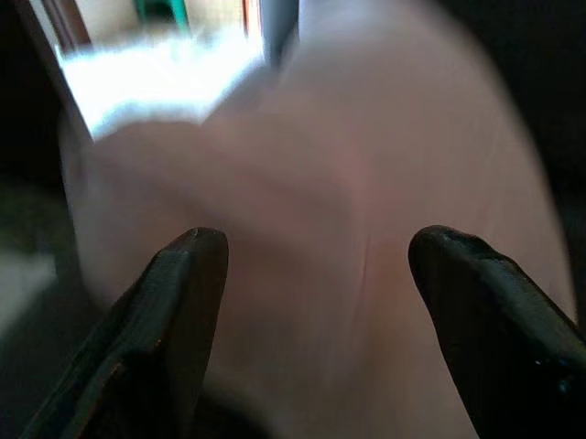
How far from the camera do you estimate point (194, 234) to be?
9.7 centimetres

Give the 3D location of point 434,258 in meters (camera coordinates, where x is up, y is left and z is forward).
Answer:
(-0.010, -0.035, 0.091)

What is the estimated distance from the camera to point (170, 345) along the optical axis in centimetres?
6.0

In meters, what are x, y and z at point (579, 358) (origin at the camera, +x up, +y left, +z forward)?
(-0.021, -0.042, 0.054)

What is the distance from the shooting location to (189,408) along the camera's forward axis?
71 mm

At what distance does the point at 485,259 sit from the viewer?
76 millimetres

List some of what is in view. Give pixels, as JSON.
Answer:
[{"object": "blurred pink pillow", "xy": [348, 209]}]

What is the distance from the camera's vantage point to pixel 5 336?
26.2 cm

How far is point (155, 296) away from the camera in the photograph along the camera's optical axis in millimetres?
65

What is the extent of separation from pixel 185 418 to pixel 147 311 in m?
0.02

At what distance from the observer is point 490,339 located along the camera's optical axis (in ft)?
0.22

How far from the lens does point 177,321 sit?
6.3cm
